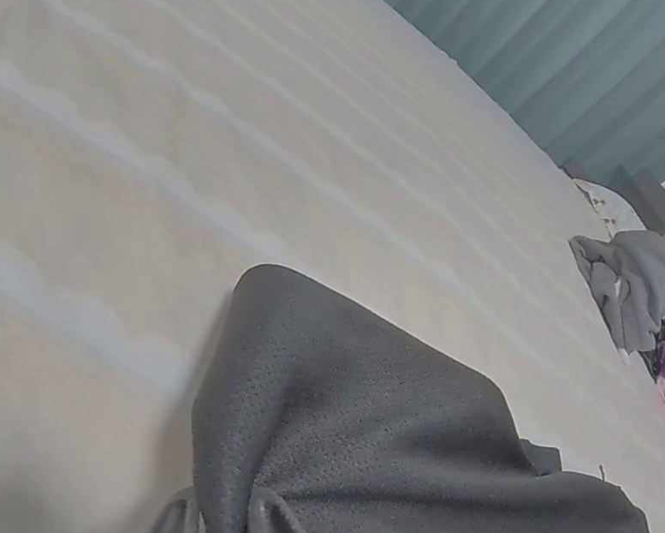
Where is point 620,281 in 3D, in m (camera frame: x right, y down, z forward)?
(0.415, 0.020, 0.603)

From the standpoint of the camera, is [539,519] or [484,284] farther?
[484,284]

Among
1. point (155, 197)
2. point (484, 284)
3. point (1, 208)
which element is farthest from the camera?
point (484, 284)

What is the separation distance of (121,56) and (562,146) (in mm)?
1818

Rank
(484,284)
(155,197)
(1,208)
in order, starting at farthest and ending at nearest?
(484,284) → (155,197) → (1,208)

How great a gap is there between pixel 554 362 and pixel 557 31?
1.491 meters

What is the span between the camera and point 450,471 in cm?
17.2

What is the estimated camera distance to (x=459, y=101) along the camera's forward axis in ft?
2.506

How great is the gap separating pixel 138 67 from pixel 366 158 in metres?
0.169

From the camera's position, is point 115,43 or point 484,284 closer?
point 115,43

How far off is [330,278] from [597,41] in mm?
1713

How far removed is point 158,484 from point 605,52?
185.6 cm

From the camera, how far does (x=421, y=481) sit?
16.0 cm

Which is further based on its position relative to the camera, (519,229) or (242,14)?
(519,229)

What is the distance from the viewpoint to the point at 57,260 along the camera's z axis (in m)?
0.117

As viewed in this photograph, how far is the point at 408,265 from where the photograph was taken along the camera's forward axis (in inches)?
10.46

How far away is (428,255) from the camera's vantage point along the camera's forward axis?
0.293 metres

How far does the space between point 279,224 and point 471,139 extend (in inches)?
19.80

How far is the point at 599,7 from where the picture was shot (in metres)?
1.321

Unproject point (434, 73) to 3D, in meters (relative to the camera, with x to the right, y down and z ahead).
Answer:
(0.195, -0.348, 0.787)

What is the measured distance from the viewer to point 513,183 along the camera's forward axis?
0.641m

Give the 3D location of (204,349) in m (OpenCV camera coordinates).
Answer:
(-0.041, 0.027, 0.138)

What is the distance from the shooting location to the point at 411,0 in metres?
1.389
